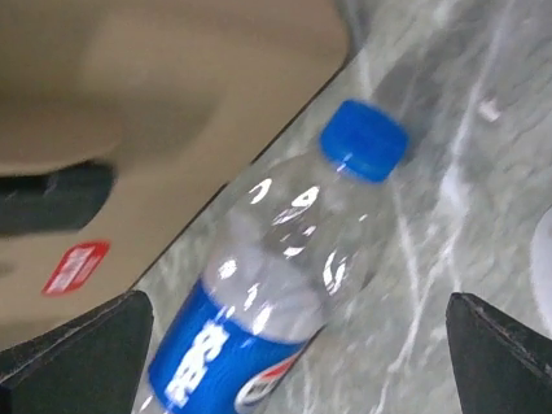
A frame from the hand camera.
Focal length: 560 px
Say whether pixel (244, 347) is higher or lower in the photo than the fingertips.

Pixel (244, 347) is lower in the photo.

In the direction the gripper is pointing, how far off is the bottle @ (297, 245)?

Along the tool axis, the bottle @ (297, 245) sits beyond the tool tip by 5.7 centimeters.

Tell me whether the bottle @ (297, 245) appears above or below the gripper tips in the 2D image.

In the 2D image, the bottle @ (297, 245) is above the gripper tips.

